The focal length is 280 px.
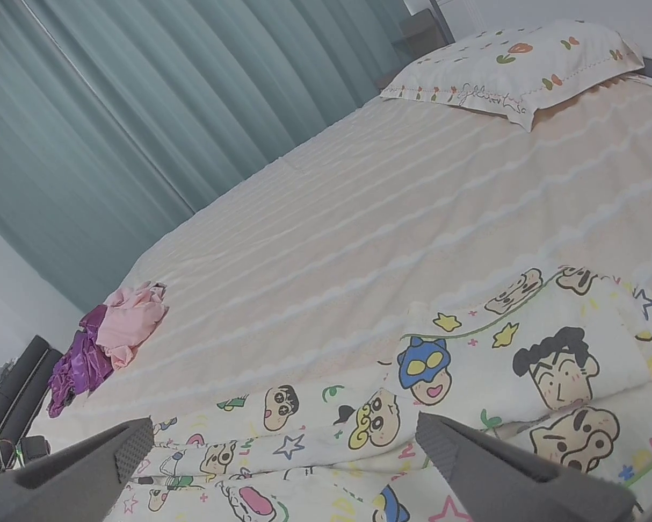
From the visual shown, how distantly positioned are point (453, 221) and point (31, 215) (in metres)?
2.615

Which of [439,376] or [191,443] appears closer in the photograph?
[439,376]

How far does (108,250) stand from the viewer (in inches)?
65.40

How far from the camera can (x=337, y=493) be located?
0.149 meters

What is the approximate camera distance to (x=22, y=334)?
4.416 ft

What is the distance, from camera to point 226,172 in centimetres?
153.2

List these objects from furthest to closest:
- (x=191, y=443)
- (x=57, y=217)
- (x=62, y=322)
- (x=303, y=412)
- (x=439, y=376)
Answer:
(x=62, y=322) → (x=57, y=217) → (x=191, y=443) → (x=303, y=412) → (x=439, y=376)

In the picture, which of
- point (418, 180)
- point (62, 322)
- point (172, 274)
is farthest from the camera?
point (62, 322)

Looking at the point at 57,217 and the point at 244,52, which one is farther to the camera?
the point at 57,217

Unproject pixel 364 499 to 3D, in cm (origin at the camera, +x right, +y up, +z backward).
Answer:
(2.9, -14.0, -13.3)

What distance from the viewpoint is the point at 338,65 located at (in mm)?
1335

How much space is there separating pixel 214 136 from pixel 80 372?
1352 mm

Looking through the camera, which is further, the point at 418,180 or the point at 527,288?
the point at 418,180

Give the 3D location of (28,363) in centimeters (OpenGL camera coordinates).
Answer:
(-227.4, -76.7, -130.1)

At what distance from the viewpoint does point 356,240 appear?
0.396 meters

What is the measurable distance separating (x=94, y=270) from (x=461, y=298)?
2.448 m

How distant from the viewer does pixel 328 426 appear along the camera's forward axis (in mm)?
204

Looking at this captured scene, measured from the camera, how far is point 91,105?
1152 mm

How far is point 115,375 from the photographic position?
1.549 ft

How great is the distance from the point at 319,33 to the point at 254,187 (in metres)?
0.954

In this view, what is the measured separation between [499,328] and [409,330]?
67 mm

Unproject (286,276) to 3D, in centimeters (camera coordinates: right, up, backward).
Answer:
(-5.9, -2.3, -41.8)

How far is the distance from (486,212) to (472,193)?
4.9 centimetres
